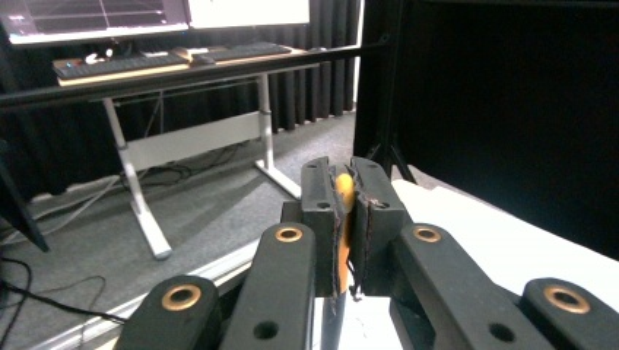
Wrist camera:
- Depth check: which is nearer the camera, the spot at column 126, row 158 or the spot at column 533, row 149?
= spot at column 533, row 149
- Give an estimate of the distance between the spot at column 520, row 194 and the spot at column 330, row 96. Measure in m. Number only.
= 1.78
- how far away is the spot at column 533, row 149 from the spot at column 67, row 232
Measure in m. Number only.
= 2.06
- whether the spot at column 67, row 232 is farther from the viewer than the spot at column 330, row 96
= no
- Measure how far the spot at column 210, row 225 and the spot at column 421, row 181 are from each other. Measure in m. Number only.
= 1.17
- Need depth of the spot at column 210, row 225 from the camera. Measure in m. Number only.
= 1.58
